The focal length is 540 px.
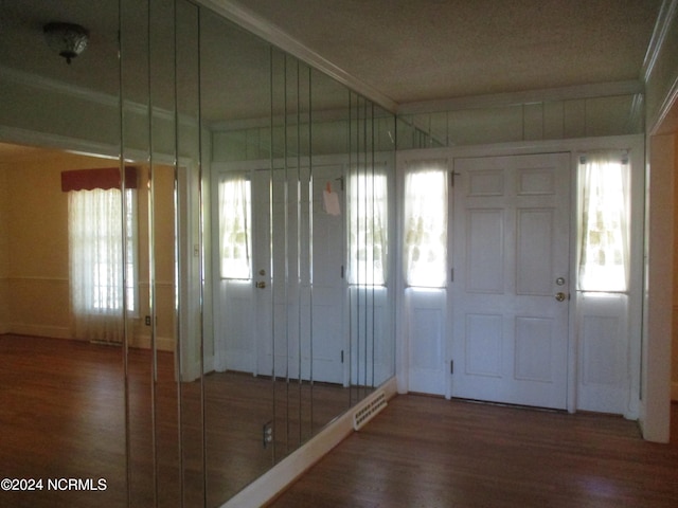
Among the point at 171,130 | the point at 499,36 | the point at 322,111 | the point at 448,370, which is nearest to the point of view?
the point at 171,130

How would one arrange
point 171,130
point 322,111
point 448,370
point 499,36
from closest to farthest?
point 171,130, point 499,36, point 322,111, point 448,370

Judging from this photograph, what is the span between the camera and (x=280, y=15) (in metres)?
2.72

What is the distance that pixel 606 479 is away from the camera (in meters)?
3.13

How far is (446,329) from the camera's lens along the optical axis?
15.2ft

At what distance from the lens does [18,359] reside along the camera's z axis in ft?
8.66

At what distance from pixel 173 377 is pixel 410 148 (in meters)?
3.11

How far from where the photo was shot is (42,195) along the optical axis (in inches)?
107

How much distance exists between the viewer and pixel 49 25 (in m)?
2.39

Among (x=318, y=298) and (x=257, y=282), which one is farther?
(x=318, y=298)

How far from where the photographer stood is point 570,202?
4.23 meters

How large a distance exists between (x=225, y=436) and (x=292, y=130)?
1812 millimetres

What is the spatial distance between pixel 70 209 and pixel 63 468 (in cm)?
129

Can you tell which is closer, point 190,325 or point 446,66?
point 190,325

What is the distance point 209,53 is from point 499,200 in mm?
2619

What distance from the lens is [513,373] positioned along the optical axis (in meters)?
4.43

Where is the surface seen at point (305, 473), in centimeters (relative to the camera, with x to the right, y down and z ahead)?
(-20, 130, 320)

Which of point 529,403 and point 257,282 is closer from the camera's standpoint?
point 257,282

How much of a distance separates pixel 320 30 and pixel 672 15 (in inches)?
68.7

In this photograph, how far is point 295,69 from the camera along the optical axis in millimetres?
3215

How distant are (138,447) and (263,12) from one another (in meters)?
2.11

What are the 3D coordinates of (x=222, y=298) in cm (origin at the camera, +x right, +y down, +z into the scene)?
(-63, 24, 295)

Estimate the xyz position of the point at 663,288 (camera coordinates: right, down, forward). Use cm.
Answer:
(214, 23, 358)
